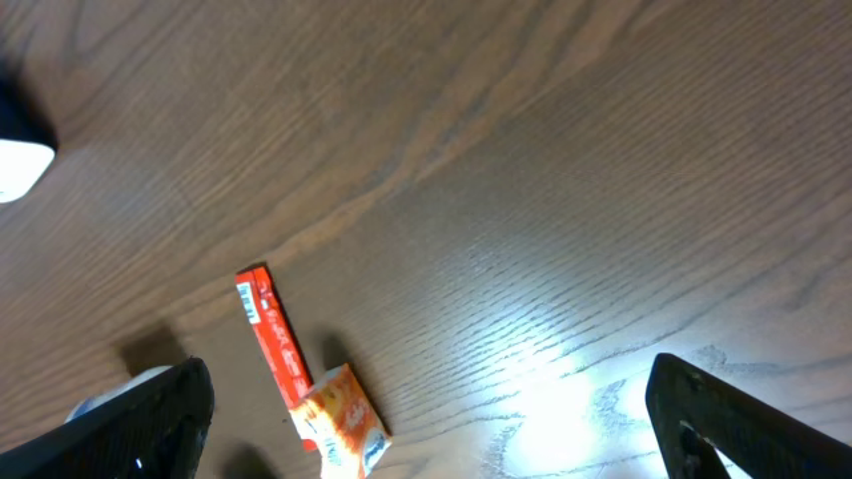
pre-approach end effector alignment for the small crinkled packet seen at (336, 418): 6.0cm left, 16.5cm down.
fingers to the small crinkled packet seen at (336, 418) forward along the gripper's pointing direction: 14.6cm.
remaining TCP advance to the red packet seen at (264, 312): 21.0cm.
